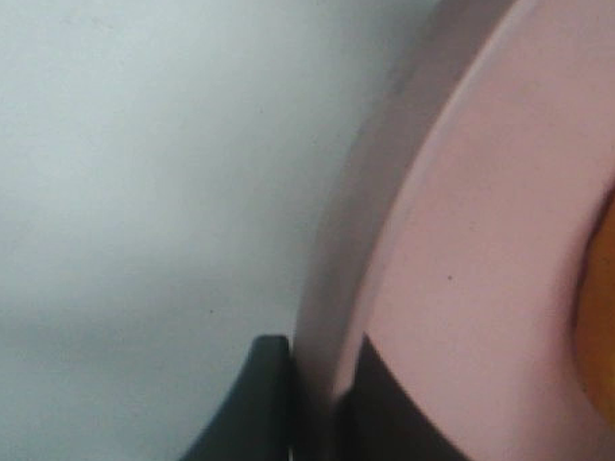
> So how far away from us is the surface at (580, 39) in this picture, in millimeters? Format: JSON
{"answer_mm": 120}
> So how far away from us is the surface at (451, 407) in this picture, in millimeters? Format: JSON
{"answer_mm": 140}
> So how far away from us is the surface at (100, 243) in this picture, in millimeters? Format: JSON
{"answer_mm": 193}
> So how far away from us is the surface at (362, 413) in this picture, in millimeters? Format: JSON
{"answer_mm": 87}
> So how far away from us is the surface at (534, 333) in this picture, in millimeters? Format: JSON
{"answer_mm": 148}
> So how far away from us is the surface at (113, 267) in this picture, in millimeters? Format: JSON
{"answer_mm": 197}
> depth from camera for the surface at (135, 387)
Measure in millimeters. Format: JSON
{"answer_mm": 213}
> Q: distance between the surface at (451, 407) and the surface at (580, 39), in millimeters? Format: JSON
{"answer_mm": 75}
